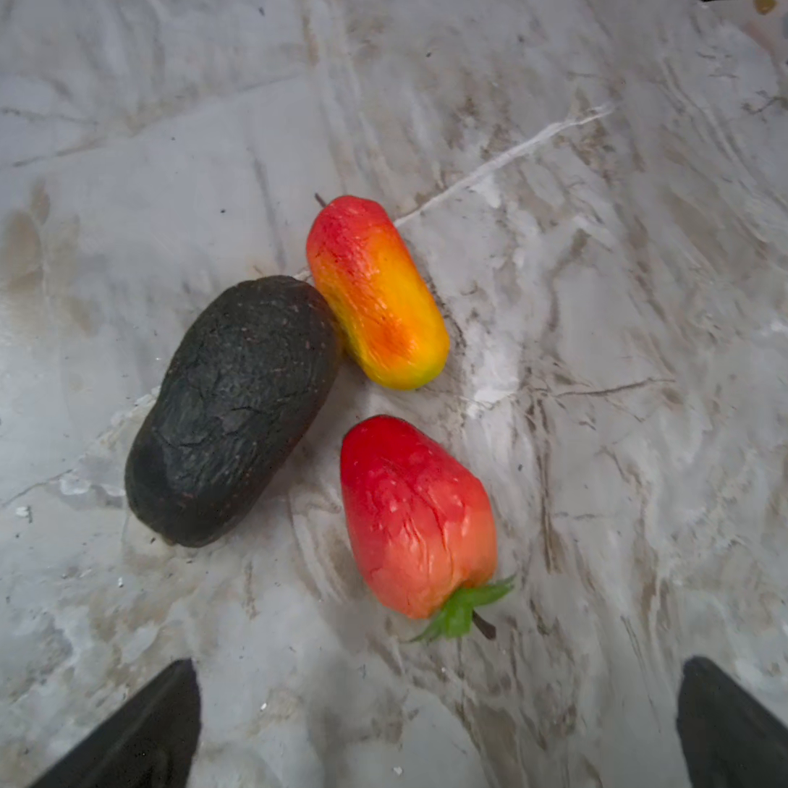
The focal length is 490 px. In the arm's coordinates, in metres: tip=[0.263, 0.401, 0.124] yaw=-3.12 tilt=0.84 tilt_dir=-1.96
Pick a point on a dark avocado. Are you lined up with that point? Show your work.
Dark avocado: at (256, 361)
Spot straight below the gripper: (323, 622)
Offset right in the image: about -0.035 m
Offset up in the image: about 0.078 m
Image right, in the arm's axes = (cos(yaw), sin(yaw)) = (cos(-3.12), sin(-3.12)) = (-1.000, -0.022)
Image up, in the arm's axes = (-sin(yaw), cos(yaw)) = (0.022, -1.000)
Move = offset right * image right + offset up * image up = -0.035 * (-1.000, -0.022) + 0.078 * (0.022, -1.000) = (0.037, -0.077) m
Goal = tip + move = (0.263, 0.401) + (0.037, -0.077) = (0.300, 0.324) m
Length of the move = sqrt(0.037^2 + (-0.077)^2) = 0.085 m
Lined up (within 0.02 m)? 0.085 >= 0.02, so no
